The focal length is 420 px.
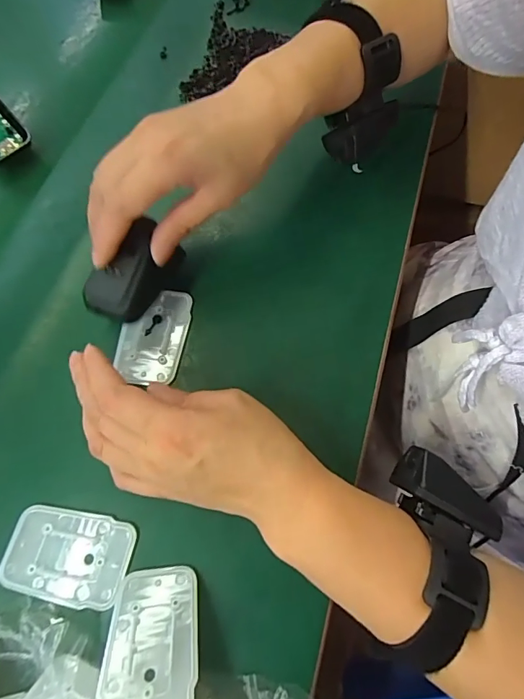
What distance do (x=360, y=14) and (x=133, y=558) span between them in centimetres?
36.8

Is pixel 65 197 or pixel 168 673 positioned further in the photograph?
pixel 65 197

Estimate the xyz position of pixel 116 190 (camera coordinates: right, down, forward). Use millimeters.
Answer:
(-79, -92, 234)

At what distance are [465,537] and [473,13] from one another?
1.097 feet

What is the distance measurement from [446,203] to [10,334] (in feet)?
2.066

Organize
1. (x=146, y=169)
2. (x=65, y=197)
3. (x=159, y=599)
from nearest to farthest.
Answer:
(x=146, y=169), (x=159, y=599), (x=65, y=197)

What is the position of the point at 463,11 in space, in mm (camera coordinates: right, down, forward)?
(137, -232, 247)

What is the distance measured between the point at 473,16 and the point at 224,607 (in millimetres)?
406

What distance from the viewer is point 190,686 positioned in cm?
23.4

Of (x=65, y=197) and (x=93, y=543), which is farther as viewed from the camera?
(x=65, y=197)

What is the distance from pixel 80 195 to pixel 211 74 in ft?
0.528

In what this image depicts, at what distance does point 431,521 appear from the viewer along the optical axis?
10.02 inches

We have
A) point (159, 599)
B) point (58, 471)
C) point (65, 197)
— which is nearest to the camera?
point (159, 599)

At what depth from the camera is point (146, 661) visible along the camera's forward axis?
240 millimetres

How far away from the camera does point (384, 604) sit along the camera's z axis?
0.231 meters

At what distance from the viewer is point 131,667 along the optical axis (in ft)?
0.785

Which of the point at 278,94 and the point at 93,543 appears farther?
the point at 93,543

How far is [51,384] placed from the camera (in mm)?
318

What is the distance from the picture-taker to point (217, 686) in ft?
0.813

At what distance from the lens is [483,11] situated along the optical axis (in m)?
0.240

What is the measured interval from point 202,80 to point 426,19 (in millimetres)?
195

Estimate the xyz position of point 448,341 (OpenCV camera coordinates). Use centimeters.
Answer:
(15.1, -1.1, 32.7)

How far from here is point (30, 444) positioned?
0.309 metres
